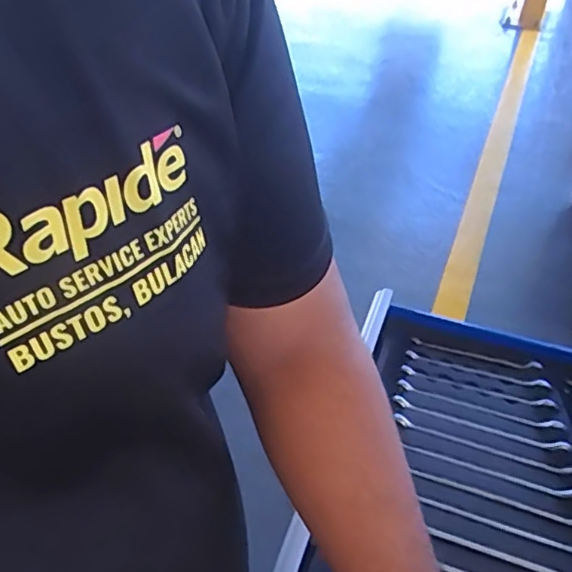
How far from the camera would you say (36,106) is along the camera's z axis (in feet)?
0.593

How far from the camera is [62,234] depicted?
190mm

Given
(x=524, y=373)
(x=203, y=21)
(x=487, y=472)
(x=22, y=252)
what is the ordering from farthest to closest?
(x=524, y=373) → (x=487, y=472) → (x=203, y=21) → (x=22, y=252)

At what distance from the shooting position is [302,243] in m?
0.342

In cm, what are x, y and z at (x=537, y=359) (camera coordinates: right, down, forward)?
(29.8, 8.6, 69.7)

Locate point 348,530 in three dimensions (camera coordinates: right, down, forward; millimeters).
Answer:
(39, 151, 366)

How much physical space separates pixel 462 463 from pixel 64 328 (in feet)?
1.687

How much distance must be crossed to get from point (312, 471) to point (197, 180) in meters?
0.219

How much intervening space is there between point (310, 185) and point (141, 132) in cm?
14.7

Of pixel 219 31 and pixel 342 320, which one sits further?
pixel 342 320

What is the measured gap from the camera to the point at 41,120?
0.598 feet

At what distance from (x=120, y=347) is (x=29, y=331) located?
0.033 meters

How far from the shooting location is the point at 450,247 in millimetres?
2174

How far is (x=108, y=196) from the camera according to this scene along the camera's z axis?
0.651ft

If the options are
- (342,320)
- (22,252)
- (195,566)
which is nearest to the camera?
(22,252)

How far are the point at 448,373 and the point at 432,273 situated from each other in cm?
146.9

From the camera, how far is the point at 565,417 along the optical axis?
2.115 feet

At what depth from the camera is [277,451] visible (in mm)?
394

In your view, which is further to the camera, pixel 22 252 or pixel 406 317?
pixel 406 317

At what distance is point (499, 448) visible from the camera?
2.049 feet

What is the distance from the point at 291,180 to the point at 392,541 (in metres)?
0.223

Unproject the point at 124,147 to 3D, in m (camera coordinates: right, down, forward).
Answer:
(-0.055, -0.047, 0.200)

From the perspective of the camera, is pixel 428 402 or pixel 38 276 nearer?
pixel 38 276
